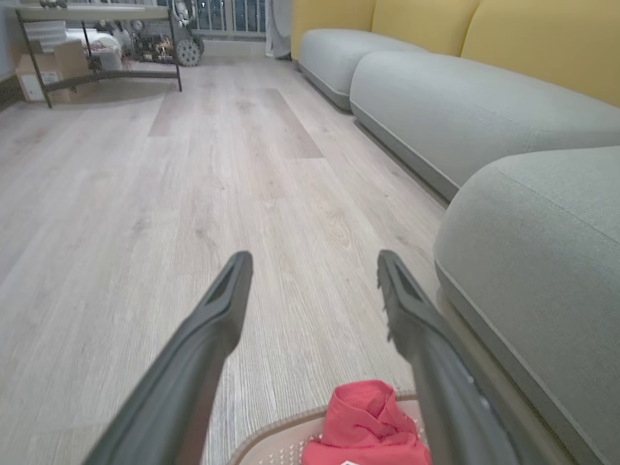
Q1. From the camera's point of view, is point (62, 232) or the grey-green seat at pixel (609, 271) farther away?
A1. Point (62, 232)

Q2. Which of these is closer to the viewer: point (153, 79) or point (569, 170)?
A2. Point (569, 170)

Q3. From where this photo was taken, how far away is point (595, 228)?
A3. 378 millimetres

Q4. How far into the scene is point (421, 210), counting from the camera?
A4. 1028 millimetres

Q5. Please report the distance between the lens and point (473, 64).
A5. 1298 millimetres

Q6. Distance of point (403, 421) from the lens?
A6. 380 millimetres

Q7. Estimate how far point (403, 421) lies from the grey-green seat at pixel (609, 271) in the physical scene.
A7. 303 millimetres

